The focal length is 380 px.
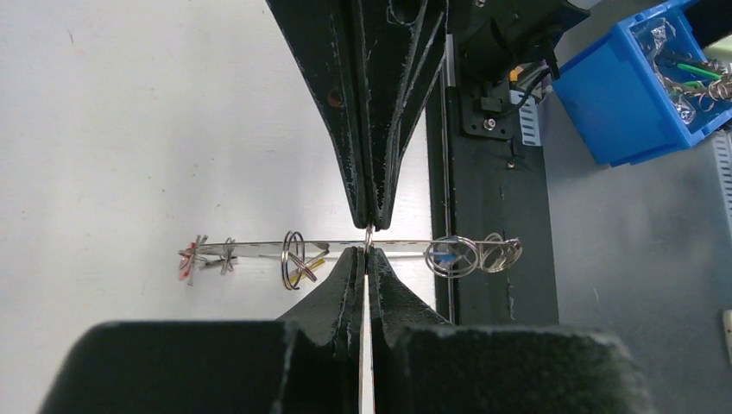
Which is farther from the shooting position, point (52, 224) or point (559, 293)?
point (559, 293)

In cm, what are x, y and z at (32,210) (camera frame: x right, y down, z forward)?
(-27.5, 0.0, 30.0)

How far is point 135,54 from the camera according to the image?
34.9 cm

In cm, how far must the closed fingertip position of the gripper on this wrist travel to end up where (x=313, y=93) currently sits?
6.6

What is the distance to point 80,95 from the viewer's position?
12.91 inches

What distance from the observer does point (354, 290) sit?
0.098 metres

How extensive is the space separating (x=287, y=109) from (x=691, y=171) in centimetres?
60.1

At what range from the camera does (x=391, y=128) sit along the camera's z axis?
11.8cm

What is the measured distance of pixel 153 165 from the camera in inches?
13.16

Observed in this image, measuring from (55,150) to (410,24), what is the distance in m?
0.351

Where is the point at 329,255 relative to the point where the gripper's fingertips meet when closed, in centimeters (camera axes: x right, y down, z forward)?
(-3.9, 2.6, 21.7)

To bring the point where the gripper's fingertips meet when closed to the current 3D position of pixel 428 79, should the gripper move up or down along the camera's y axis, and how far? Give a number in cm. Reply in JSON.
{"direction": "up", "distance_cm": 6.9}

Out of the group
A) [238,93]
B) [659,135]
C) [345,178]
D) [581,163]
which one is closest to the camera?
[345,178]

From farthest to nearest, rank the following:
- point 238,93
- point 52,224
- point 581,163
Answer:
1. point 581,163
2. point 238,93
3. point 52,224

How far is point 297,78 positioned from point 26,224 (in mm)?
268

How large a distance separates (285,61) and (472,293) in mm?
318

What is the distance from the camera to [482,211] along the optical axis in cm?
42.9

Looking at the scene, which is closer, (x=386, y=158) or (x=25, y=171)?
(x=386, y=158)

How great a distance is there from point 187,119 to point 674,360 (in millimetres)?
640

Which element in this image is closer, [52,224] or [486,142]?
[52,224]

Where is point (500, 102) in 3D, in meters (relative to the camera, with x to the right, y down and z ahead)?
(0.158, -0.132, 0.456)

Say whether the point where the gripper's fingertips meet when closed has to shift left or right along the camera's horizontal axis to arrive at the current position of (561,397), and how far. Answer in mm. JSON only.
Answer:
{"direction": "right", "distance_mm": 17}

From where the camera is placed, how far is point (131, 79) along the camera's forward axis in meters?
0.344

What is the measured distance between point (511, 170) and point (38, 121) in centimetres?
47.5

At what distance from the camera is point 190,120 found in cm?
35.2

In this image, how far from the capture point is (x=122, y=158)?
0.328 m

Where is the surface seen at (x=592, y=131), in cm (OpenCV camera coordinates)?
(28.9, -10.3, 48.4)
